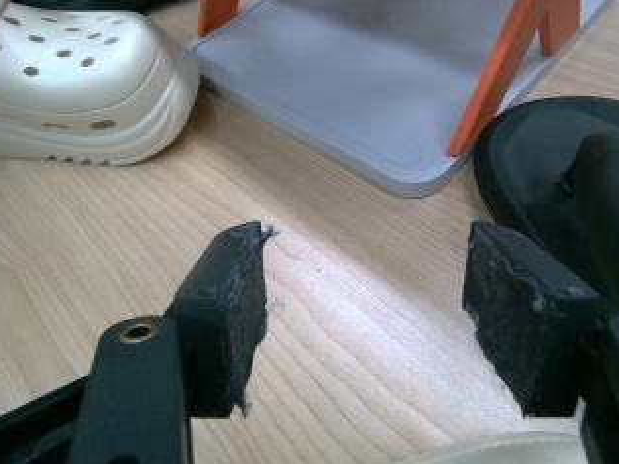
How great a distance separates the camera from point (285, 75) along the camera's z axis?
305mm

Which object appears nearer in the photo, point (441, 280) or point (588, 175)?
point (588, 175)

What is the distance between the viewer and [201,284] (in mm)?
74

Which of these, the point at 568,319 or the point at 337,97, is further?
the point at 337,97

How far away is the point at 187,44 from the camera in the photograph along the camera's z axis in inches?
13.62

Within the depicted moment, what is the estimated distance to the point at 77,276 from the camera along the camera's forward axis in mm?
249

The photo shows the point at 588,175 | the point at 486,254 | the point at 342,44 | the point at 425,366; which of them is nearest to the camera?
the point at 486,254

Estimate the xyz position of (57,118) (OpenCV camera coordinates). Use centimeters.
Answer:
(-15.4, -7.0, 26.9)

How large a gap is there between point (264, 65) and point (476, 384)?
254 mm

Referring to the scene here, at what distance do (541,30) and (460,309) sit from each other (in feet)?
0.56

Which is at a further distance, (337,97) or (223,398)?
(337,97)

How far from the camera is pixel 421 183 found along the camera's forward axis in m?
0.23

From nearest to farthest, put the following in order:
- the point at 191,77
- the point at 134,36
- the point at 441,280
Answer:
the point at 441,280 < the point at 134,36 < the point at 191,77

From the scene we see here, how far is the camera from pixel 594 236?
0.15 metres

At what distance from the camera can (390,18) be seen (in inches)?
12.63

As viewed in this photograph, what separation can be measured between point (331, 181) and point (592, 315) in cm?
19.4

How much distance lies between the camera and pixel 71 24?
0.905ft

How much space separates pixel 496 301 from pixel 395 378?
110 millimetres

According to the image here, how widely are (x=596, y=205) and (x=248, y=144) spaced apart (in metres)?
0.20

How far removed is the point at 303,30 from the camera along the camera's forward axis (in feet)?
1.09

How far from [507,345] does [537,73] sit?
0.24 metres

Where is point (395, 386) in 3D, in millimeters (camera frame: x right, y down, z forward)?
(37, 66, 182)

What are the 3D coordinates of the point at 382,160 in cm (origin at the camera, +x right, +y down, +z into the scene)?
(4.2, -4.1, 24.1)
